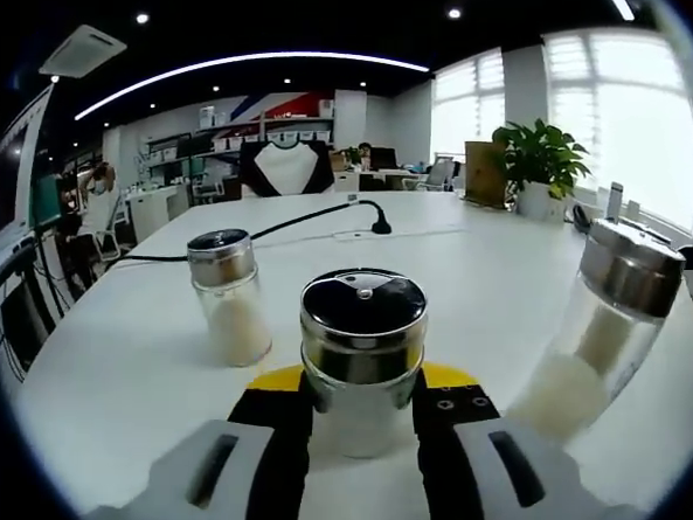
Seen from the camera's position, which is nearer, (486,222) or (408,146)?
(486,222)

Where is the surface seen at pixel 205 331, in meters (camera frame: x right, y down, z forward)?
(-0.127, 0.063, 0.186)

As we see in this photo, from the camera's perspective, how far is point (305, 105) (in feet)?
14.133

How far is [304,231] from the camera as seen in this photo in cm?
45.0

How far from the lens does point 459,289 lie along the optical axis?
0.250 metres

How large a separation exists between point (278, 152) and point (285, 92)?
4358 millimetres

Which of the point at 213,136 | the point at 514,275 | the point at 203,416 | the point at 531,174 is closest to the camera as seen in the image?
the point at 203,416

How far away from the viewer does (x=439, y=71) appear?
2960 mm

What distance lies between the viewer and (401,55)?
300.2 centimetres

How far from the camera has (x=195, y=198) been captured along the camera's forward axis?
3.492 meters

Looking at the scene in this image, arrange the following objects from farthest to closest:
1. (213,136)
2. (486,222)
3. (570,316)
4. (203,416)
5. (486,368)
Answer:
(213,136), (486,222), (570,316), (486,368), (203,416)

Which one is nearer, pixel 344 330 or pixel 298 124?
pixel 344 330

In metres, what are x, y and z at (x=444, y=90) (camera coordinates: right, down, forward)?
(1.529, -2.743, 3.028)

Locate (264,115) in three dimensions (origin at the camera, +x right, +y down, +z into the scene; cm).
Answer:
(-163.6, -278.5, 397.4)

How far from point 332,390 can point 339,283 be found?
39 millimetres

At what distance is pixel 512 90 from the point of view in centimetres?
179.2

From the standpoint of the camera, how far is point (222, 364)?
0.153 metres

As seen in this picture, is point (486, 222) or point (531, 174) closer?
point (486, 222)

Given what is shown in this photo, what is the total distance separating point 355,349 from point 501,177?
877 millimetres

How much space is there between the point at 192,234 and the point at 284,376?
0.505 m

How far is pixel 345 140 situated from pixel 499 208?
4.431 meters

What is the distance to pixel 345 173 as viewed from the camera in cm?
264.7

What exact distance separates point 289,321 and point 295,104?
208.73 inches
